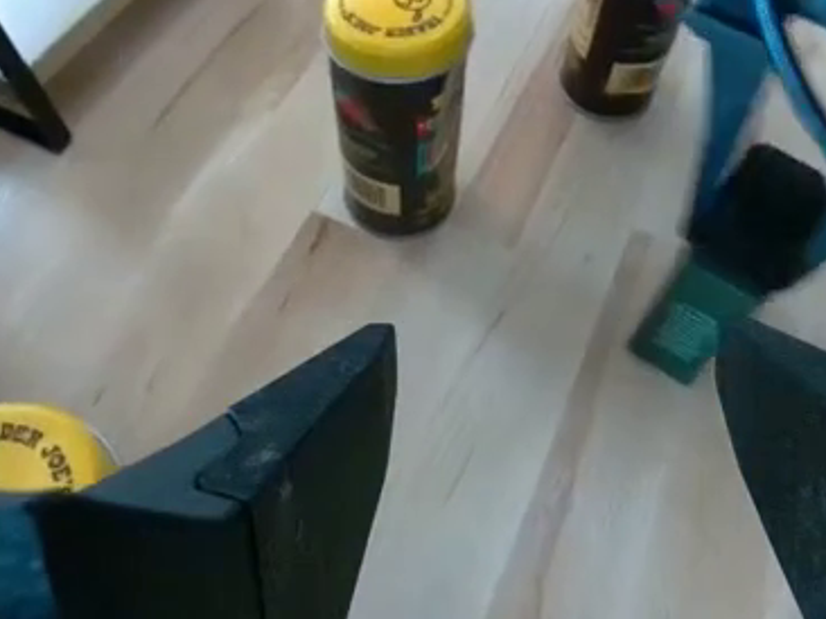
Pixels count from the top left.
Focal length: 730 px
1. How much reach is still needed along the approach axis to get level with the yellow-lidded jar at (x=398, y=3)? In inches, please. Tell me briefly.
I'd say 5.8 inches.
2. Should the end effector go left or right so it's aligned with the yellow-lidded jar at (x=398, y=3)? Tell me briefly.
Left!
3. in gripper-cam coordinates, is the yellow-lidded jar at (x=398, y=3) an up move or a down move? Tell me briefly.
In the picture, up.
